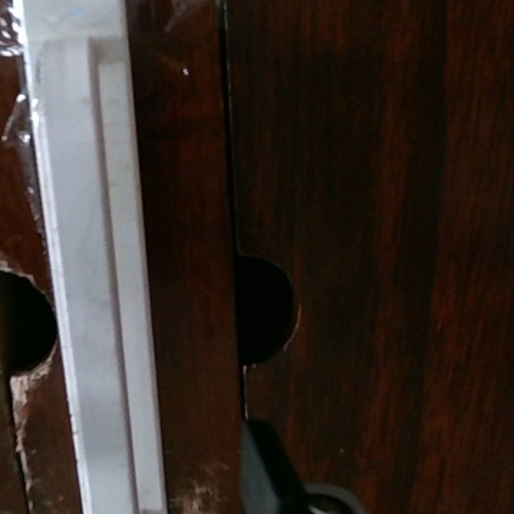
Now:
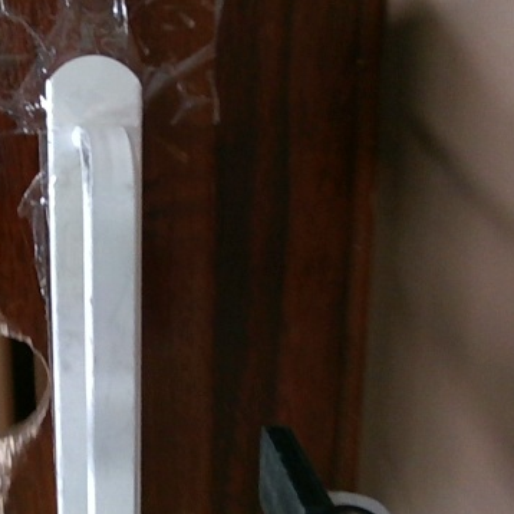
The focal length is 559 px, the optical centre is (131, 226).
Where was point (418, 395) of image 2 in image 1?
out of view
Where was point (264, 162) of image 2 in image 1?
[401, 77]
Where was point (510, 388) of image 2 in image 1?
out of view
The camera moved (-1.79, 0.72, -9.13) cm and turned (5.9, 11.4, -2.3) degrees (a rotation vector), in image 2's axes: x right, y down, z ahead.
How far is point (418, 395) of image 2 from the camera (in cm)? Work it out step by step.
In image 1: out of view, so can't triangulate
Depth ≈ 26.8 cm
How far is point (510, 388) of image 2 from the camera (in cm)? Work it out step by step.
In image 1: out of view, so can't triangulate
Depth ≈ 21.3 cm
